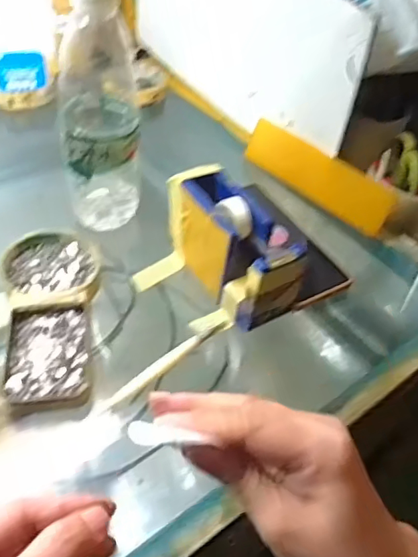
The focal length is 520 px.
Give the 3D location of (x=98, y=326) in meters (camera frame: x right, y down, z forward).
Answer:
(-0.134, 0.058, 0.637)

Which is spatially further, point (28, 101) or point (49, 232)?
point (28, 101)

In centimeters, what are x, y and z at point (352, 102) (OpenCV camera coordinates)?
(14.3, -17.5, 51.7)

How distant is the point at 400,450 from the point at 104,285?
0.83 meters

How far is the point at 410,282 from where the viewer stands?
0.57 meters

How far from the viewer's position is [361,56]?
484 millimetres

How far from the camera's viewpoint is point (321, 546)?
0.24 m

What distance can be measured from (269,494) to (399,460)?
1044mm

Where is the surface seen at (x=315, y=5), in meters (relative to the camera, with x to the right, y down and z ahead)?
(0.104, -0.268, 0.506)

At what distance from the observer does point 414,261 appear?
0.56 meters

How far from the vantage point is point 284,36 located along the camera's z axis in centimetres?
55.4

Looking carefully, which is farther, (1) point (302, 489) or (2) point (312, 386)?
(2) point (312, 386)

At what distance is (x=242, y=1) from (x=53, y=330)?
41.7cm

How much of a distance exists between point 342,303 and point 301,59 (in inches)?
12.32

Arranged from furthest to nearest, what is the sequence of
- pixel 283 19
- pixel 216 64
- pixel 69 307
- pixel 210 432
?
pixel 216 64, pixel 283 19, pixel 69 307, pixel 210 432

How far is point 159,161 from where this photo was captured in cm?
85.3

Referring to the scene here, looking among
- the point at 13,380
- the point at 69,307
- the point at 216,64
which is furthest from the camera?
the point at 216,64

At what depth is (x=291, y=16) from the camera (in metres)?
0.54

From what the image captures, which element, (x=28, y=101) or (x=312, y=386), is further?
(x=312, y=386)

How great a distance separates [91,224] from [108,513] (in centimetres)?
31.8

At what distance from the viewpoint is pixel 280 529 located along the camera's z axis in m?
0.24

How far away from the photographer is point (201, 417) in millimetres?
254

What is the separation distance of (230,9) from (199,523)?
0.53 meters
